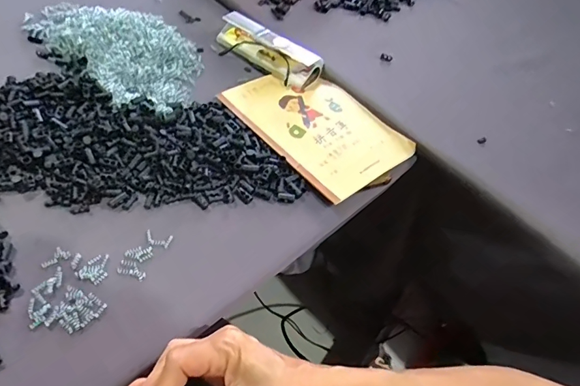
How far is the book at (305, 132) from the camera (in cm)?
49.7
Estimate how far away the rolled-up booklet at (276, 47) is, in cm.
54.9
